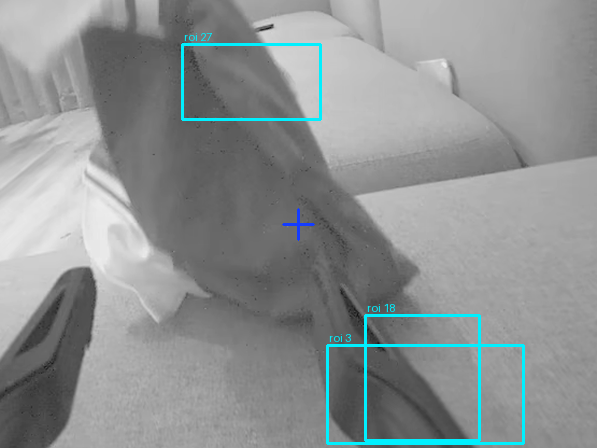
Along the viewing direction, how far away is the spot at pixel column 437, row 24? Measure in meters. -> It's 1.041m away.
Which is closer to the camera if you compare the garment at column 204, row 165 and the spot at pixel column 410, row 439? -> The spot at pixel column 410, row 439.
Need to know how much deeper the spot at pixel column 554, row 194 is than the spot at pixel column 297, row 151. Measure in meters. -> Around 0.197m deeper.
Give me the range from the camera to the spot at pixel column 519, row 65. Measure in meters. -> 0.718m or so.
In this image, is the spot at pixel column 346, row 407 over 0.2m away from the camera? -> no
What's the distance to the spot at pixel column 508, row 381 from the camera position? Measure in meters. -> Roughly 0.251m.
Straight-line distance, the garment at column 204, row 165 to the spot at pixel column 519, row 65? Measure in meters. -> It comes to 0.590m.
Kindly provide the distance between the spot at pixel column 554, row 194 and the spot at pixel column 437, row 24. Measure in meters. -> The distance is about 0.713m.
